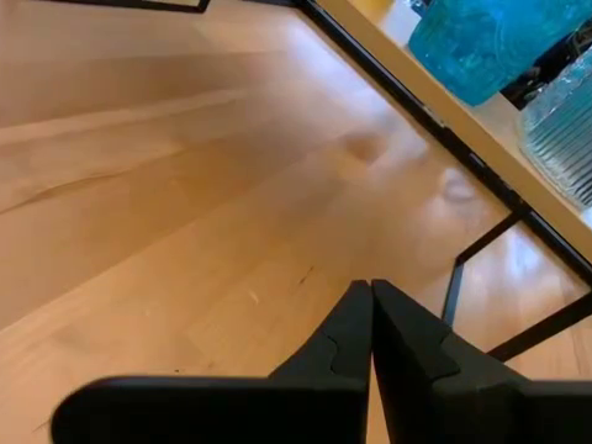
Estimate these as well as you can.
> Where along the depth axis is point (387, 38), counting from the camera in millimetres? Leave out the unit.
194
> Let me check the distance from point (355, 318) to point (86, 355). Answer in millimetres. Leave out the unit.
138
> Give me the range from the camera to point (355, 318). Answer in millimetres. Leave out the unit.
78
